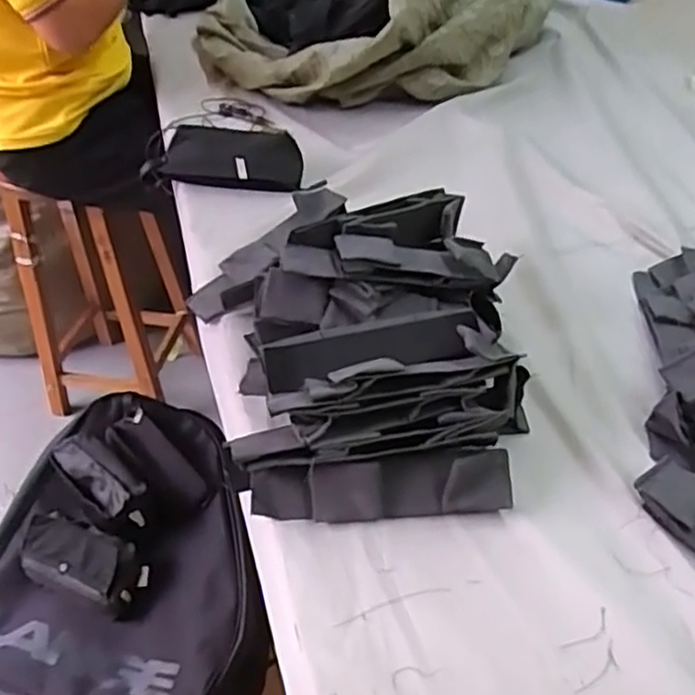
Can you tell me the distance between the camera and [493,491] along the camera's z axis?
1.703 ft

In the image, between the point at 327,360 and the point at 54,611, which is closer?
the point at 327,360

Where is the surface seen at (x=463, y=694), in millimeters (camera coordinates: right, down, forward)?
(72, 215, 430)

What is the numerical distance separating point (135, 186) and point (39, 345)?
0.598 m

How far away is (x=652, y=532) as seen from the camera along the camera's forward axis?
0.507 meters

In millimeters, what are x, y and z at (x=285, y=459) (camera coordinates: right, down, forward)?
(-45, 82, 514)

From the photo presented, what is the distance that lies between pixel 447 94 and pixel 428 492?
2.504 ft

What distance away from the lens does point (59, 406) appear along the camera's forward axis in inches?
63.16

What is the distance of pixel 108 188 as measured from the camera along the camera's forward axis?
3.842ft

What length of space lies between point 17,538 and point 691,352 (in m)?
0.844

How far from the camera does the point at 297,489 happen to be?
1.730ft

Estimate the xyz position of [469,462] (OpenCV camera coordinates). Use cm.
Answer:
(8.9, 8.5, 51.5)

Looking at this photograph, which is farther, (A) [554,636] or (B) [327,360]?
(B) [327,360]

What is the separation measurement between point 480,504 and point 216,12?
1.147m

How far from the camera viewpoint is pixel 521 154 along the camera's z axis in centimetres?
96.9

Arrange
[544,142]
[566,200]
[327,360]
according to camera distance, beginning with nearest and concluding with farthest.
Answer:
[327,360]
[566,200]
[544,142]

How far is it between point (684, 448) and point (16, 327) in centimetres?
152.5

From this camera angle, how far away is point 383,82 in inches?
42.25

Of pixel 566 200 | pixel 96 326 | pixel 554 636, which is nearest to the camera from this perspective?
pixel 554 636

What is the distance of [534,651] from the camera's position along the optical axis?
451 mm

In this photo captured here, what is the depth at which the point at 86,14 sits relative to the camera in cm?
108.5

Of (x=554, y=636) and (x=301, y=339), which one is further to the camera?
(x=301, y=339)

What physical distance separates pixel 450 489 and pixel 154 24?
4.141 feet
